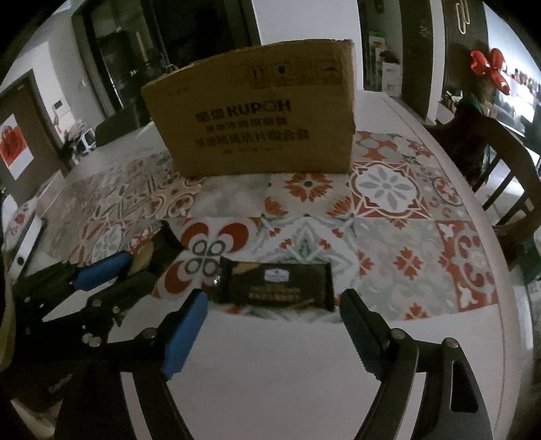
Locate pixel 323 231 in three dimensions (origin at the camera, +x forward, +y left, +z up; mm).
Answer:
(185, -44, 2)

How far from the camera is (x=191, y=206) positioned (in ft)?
0.780

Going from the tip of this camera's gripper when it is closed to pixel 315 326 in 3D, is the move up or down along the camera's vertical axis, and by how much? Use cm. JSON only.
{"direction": "down", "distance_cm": 2.9}

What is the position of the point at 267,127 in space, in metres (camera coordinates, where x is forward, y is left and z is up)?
(0.194, 0.006, 0.108)

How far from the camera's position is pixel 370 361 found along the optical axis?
2.57 inches

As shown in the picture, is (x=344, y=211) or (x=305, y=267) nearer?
(x=305, y=267)

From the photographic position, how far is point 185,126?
0.667ft

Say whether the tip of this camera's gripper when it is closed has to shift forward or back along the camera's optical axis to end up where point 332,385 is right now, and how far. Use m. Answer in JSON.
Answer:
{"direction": "back", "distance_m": 0.022}

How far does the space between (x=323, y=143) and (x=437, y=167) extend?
0.180 m

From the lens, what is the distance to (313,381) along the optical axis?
112 millimetres

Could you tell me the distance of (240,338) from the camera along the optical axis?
0.138m

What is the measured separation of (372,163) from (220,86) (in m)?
0.199

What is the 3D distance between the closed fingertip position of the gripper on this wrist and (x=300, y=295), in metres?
0.025

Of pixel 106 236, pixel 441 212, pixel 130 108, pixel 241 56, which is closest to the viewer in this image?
pixel 241 56

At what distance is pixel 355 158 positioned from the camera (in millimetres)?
246

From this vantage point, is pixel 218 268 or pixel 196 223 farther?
pixel 196 223

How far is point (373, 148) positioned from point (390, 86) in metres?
3.367

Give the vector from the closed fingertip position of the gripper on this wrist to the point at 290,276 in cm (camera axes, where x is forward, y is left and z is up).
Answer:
(2.4, -1.1, 0.4)

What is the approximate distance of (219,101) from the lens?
17.3cm

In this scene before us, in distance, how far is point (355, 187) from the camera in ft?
0.698

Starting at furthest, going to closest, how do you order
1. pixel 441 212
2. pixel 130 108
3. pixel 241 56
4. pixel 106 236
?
pixel 130 108
pixel 106 236
pixel 441 212
pixel 241 56

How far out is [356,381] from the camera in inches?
4.15

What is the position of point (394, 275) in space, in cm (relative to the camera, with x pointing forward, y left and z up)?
(14.6, -9.7, -3.4)

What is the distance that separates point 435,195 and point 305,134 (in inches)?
6.55

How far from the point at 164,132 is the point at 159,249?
0.548 ft

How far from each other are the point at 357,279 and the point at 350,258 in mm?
20

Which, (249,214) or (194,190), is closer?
(249,214)
